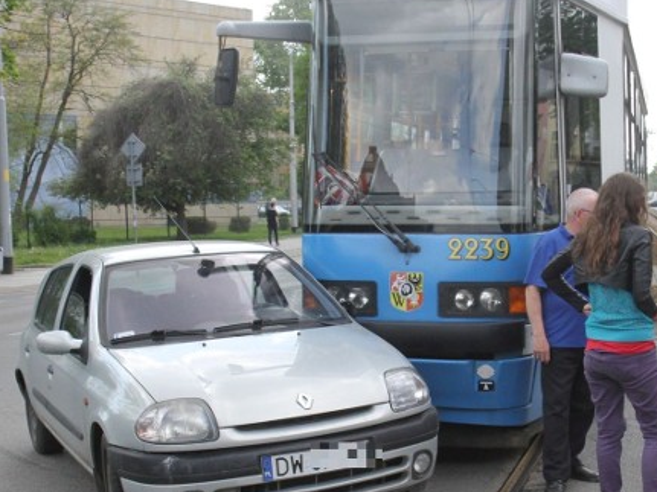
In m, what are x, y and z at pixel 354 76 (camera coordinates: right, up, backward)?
(0.17, 1.10, -7.00)

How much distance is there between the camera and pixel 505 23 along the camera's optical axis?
265 inches

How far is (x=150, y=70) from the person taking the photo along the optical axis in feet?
242

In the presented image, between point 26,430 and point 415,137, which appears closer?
point 415,137

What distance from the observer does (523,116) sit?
6658mm

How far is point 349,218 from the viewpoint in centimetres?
690

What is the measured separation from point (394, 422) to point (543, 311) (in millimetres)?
1260

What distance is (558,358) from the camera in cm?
590

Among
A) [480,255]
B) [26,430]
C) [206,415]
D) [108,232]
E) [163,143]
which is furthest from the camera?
[108,232]

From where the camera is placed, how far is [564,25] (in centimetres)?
707

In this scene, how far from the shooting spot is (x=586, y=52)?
7.53 metres

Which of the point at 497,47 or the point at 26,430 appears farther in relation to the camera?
the point at 26,430

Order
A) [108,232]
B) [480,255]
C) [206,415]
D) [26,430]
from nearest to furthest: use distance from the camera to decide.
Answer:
[206,415] < [480,255] < [26,430] < [108,232]

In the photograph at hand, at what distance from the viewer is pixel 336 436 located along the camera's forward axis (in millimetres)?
5040

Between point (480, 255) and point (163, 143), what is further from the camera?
point (163, 143)

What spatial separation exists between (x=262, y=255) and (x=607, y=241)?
2.52 meters

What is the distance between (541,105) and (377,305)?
1645 millimetres

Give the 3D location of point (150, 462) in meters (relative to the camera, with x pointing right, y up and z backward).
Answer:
(-0.81, -0.99, -4.89)

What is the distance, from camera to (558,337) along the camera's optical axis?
5910 millimetres

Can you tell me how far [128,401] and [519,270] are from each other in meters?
2.56

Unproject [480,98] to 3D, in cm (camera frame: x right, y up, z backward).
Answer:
(96, 93, -671)

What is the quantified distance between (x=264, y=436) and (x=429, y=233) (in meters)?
2.17

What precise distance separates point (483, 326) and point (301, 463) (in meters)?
1.90
